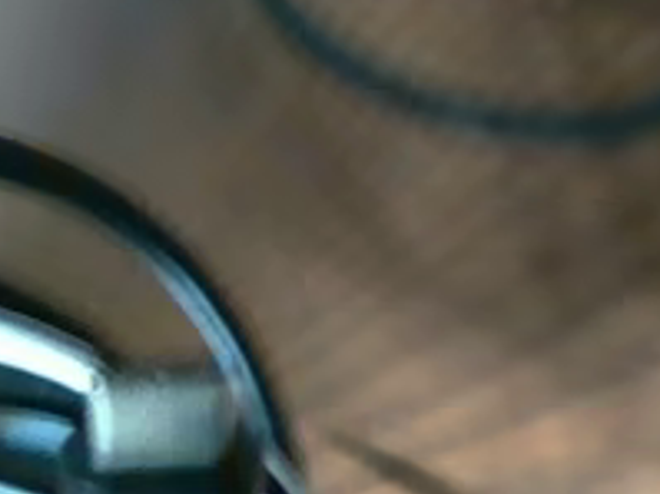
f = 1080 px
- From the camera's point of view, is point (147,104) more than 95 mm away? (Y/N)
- Y
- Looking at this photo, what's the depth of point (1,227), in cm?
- About 27.7 cm from the camera.
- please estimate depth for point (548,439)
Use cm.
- 15.8 cm.
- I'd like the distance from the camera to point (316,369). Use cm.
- Roughly 19.5 cm.
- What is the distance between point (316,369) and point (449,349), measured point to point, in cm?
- About 3.3 cm apart.
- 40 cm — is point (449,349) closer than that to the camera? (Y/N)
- Y
